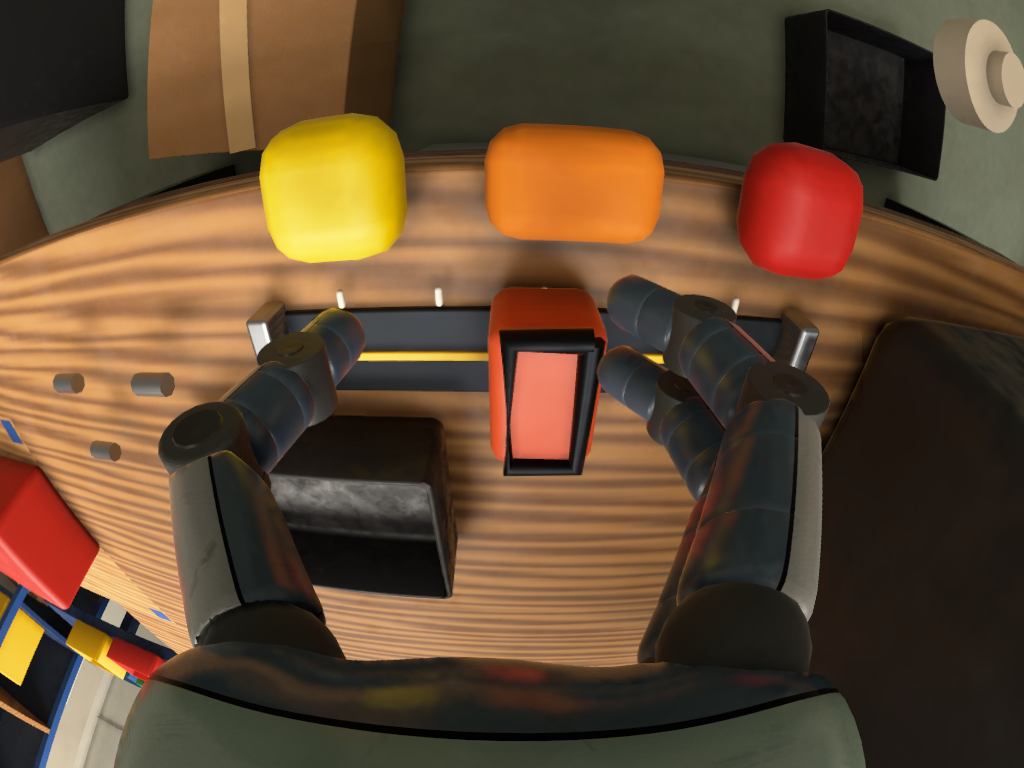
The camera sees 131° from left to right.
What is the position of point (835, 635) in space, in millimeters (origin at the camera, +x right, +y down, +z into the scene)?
(245, 190, 237)

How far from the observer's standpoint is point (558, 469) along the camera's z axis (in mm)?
228

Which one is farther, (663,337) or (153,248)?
(153,248)

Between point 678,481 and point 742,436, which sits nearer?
point 742,436

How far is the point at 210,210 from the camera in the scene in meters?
0.20

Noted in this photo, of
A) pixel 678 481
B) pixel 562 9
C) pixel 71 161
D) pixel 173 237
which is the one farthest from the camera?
pixel 71 161

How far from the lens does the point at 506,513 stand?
1.135 feet

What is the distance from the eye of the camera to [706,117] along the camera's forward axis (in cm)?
86.5

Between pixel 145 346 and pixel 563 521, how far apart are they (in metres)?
0.36

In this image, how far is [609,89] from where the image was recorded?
843 millimetres

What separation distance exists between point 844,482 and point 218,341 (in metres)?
0.45

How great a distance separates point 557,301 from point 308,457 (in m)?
0.17

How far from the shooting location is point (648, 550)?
0.38 meters

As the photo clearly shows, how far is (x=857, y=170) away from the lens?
890 millimetres

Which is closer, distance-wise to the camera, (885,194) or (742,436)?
(742,436)

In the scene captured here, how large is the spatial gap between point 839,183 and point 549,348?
0.16 m

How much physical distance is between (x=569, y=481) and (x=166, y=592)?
67.5 centimetres

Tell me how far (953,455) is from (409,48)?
1114mm

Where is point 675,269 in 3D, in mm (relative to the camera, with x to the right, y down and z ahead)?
(90, -63, 229)

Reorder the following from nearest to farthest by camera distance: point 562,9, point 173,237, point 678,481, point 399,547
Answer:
point 173,237, point 678,481, point 399,547, point 562,9

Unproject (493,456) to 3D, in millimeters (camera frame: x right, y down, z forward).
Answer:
(-13, 51, 309)

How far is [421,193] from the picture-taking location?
0.21 m

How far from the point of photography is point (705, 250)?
222 millimetres
